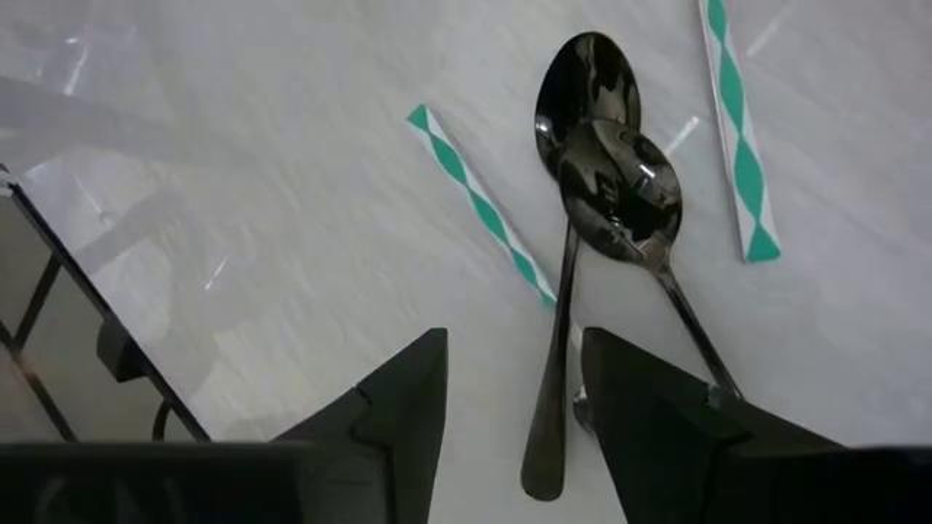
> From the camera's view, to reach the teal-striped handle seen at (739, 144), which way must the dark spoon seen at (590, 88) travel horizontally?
right
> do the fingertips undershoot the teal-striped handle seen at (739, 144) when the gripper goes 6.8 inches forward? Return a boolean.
false
